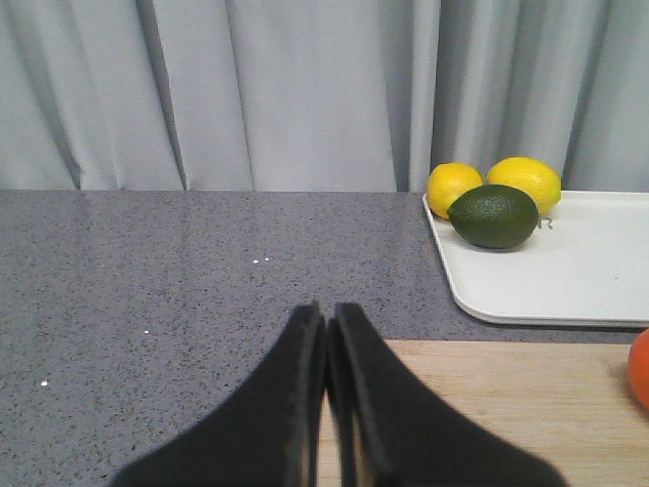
How far away does the dark green lime near 494,215 sit from the point where this was shot (inches)? 19.3 in
The spot at pixel 488,278 or the spot at pixel 67,413, which one's closer? the spot at pixel 67,413
Under 13 in from the camera, the spot at pixel 407,173? no
What's the distance to the spot at pixel 571,293 from the camera position (inches)? 17.9 in
